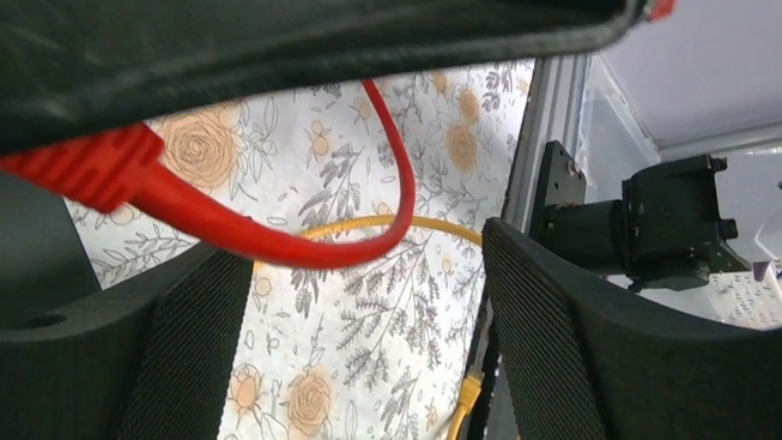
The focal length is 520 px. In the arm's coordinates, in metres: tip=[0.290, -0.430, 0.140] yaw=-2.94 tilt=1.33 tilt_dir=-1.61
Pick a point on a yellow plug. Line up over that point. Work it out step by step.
Yellow plug: pixel (471, 383)
Going straight down, the gripper lands at: (182, 267)
Offset right in the picture ≈ 0.216 m
Offset up in the picture ≈ -0.057 m
Picture right, in the arm's axes = (cos(yaw), sin(yaw)) = (cos(-2.94), sin(-2.94)) = (-0.980, -0.200)
Picture up, in the arm's axes = (-sin(yaw), cos(yaw)) = (0.200, -0.980)
Move = offset right × picture right + offset up × picture up = 0.216 × (-0.980, -0.200) + (-0.057) × (0.200, -0.980) = (-0.223, 0.013) m
Target = tip + move = (0.290, -0.430) + (-0.223, 0.013) = (0.067, -0.417) m
Length of the move = √((-0.223)² + 0.013²) = 0.223 m
Already lined up (within 0.02 m)? 0.223 ≥ 0.02, so no
